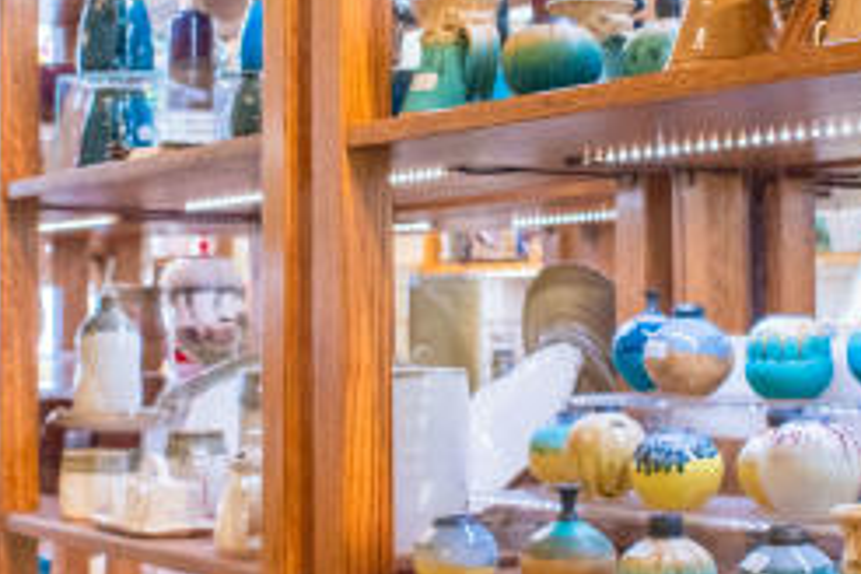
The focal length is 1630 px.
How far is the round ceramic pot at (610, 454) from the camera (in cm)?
158.4
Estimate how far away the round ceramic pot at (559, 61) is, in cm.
144.3
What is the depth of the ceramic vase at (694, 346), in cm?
158.0
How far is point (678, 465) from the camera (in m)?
1.50
